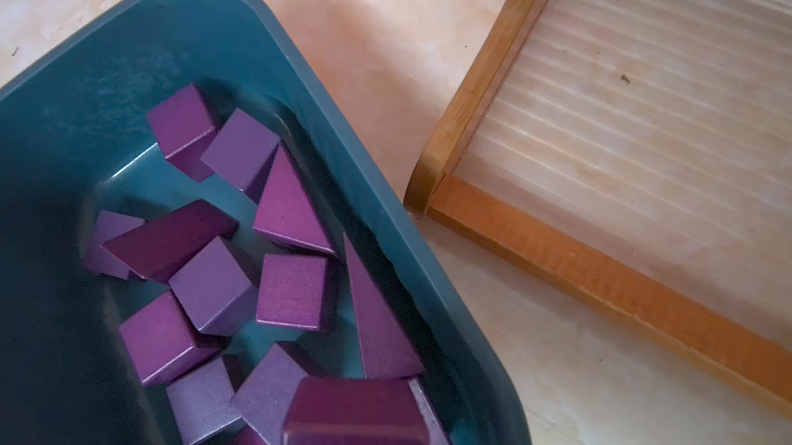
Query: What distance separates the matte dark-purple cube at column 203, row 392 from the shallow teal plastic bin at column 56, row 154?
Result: approx. 134 mm
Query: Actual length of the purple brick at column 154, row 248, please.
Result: approx. 54 mm
